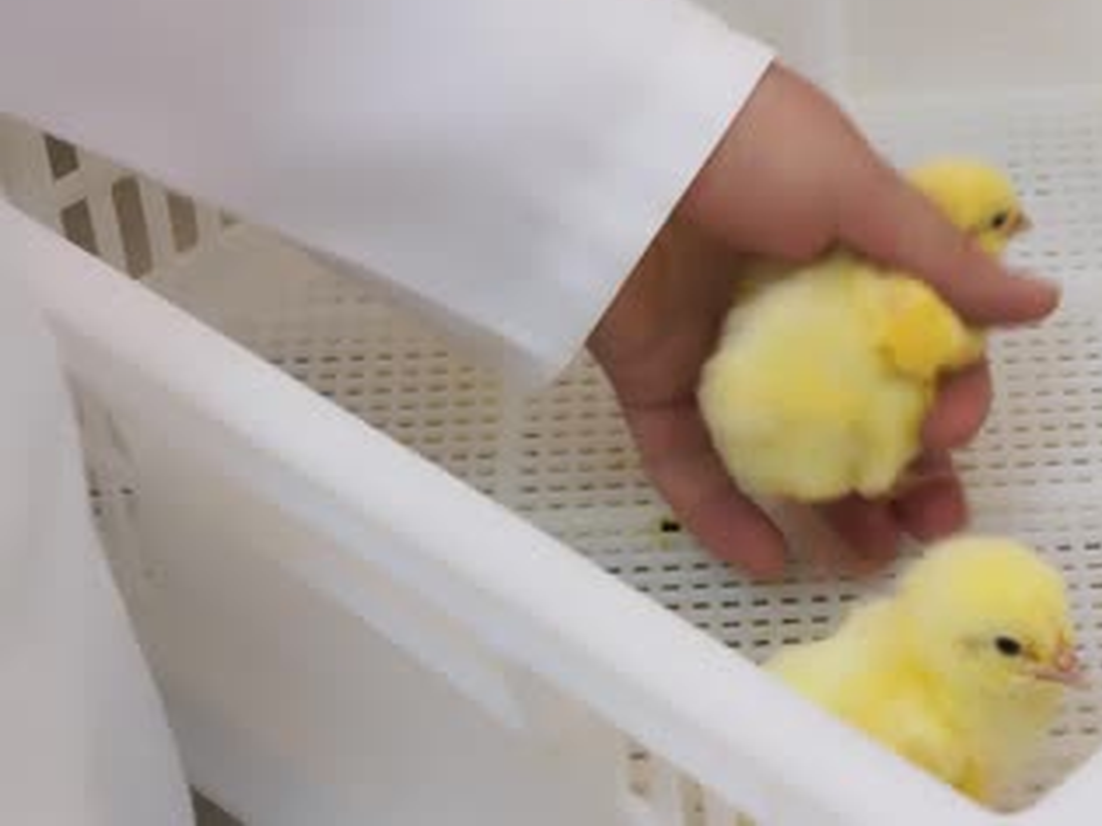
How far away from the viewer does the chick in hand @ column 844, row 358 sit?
It's roughly 106.9 cm from the lens.
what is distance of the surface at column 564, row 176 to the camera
98.5 cm or so.
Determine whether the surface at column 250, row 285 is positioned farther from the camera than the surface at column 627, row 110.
yes
